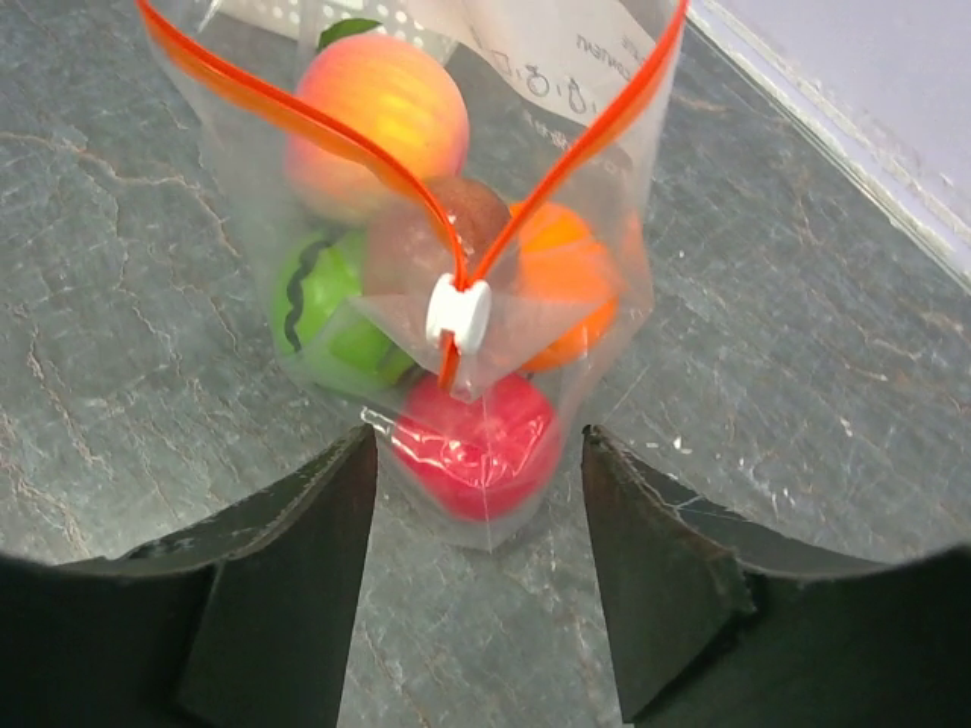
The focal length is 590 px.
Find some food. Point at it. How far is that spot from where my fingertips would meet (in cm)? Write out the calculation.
Where the fingertips would meet: at (477, 433), depth ~ 14.9 cm
Food: at (480, 455), depth ~ 25.2 cm
Forward = object depth - fingertip depth = 25.2 - 14.9 = 10.3 cm
Right of the fingertips ~ 0.0 cm
Down from the fingertips ~ 2.1 cm
Total distance = sqrt(forward**2 + right**2 + down**2) = sqrt(10.3**2 + 0.0**2 + 2.1**2) = 10.5 cm
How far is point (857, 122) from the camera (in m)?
0.556
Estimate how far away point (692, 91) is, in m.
0.559
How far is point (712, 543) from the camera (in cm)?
7.8
